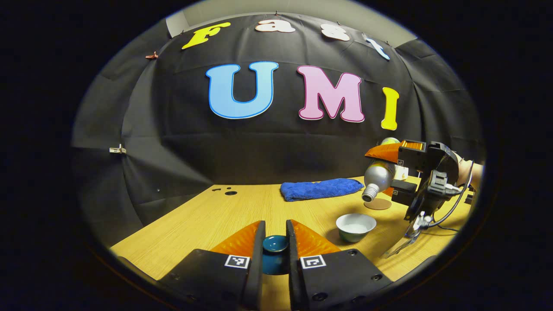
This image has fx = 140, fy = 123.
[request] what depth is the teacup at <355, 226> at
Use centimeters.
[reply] 21.8 centimeters
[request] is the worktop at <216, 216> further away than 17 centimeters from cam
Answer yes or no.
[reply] yes
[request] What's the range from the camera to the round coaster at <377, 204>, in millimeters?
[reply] 337 millimeters
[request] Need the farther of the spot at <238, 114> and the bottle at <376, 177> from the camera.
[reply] the spot at <238, 114>
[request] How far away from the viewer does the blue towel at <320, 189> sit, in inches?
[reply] 20.1 inches
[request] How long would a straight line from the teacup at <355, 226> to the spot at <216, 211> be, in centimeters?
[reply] 37.5 centimeters
